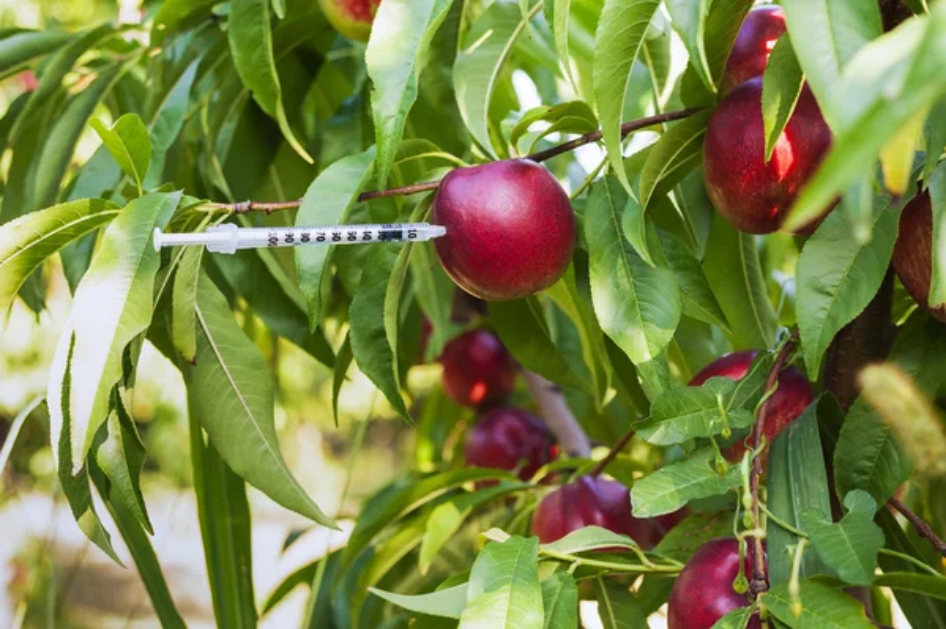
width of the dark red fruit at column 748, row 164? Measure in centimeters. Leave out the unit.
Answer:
6.1
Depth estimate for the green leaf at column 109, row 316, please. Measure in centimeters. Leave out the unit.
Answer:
61.5
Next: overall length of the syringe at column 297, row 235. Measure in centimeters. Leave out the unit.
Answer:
11.4
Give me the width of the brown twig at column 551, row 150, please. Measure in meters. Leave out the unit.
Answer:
0.004
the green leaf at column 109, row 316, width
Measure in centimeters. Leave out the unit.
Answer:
2.8
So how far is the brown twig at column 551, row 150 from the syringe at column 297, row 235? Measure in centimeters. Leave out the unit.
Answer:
11.1
